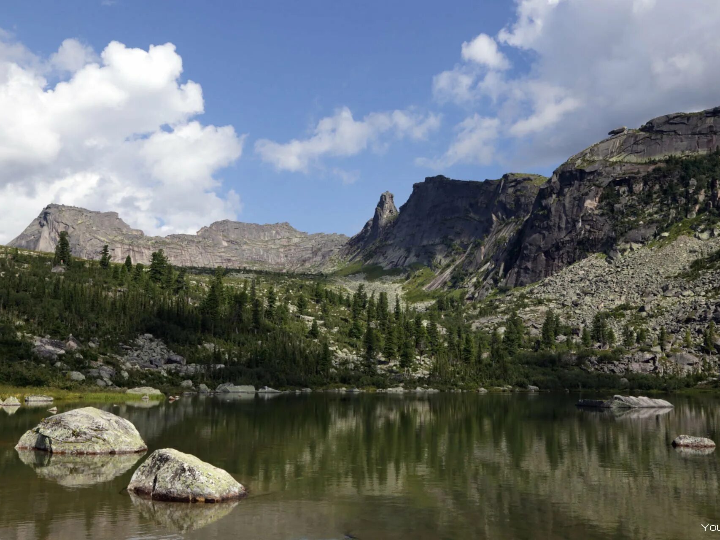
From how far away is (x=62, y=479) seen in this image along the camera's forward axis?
33.0m

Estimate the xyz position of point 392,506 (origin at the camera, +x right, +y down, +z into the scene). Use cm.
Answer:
(165, 1219, 2812)

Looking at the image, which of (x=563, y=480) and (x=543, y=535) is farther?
(x=563, y=480)

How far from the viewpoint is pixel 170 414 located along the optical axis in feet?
251

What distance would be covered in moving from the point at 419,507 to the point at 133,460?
913 inches

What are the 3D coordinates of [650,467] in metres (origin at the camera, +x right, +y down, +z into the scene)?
(21.69, 14.78, 40.69)

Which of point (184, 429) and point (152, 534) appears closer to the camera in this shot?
point (152, 534)

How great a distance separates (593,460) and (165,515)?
33.7m

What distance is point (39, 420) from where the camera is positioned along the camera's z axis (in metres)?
63.1

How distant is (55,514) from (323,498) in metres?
12.9

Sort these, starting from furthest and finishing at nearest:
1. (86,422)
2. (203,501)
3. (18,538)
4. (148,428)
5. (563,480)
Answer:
(148,428) > (86,422) > (563,480) > (203,501) > (18,538)

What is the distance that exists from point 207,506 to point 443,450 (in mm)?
26400

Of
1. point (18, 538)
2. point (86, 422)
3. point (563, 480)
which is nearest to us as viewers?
point (18, 538)

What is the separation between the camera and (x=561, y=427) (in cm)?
6744

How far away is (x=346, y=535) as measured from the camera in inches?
902

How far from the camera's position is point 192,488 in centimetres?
2792

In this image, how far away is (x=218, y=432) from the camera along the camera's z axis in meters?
56.7

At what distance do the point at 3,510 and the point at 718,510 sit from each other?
35.0m

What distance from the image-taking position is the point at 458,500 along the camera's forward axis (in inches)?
1158

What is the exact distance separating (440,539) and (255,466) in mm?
19638

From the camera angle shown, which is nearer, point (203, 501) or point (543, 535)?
point (543, 535)

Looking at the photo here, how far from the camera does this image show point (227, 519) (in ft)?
81.2

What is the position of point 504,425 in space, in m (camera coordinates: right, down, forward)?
(18.66, 20.10, 70.49)
